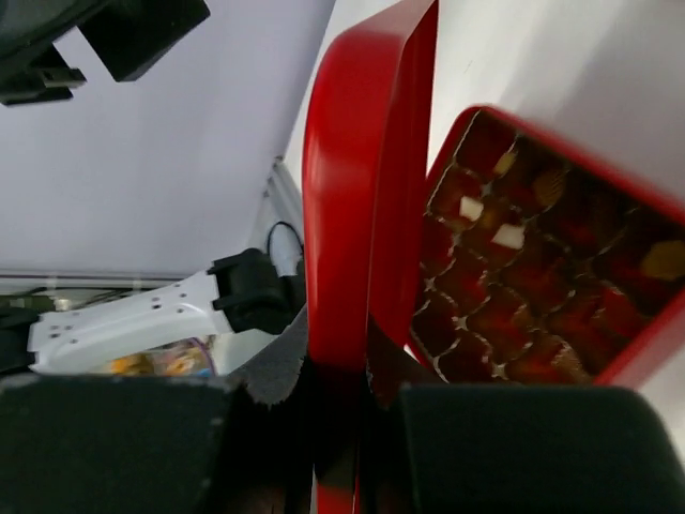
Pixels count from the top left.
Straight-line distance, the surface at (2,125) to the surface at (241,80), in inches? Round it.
13 inches.
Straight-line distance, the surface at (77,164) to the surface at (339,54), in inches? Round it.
27 inches.
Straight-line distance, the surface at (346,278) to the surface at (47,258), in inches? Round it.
32 inches.
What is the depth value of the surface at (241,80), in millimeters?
640 millimeters.
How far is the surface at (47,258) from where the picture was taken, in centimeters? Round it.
71 centimeters.
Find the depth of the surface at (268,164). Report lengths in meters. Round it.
0.75 meters.
